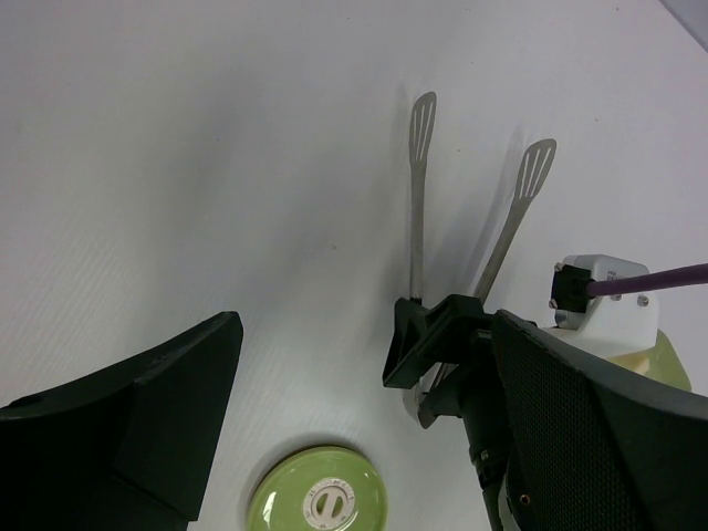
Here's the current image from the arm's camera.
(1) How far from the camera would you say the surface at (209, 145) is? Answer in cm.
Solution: 31.4 cm
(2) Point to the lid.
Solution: (320, 505)
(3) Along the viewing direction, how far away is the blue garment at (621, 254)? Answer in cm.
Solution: no blue garment in this image
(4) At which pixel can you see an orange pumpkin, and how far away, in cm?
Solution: not in this picture
